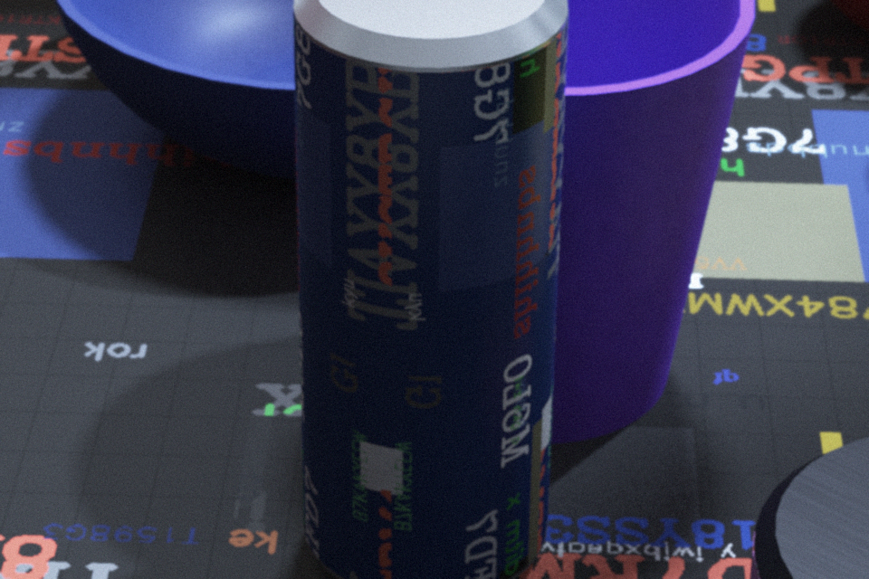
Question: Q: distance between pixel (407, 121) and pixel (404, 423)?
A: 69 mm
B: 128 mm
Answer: A

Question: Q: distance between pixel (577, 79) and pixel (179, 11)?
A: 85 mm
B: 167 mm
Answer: B

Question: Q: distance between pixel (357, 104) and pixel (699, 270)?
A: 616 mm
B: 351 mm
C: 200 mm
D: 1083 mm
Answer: C

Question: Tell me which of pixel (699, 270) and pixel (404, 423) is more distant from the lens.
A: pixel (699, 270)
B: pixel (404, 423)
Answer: A

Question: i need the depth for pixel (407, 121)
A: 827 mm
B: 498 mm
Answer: B

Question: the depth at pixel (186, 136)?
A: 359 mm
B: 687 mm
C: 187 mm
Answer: B

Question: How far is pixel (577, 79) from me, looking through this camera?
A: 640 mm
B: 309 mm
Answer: A

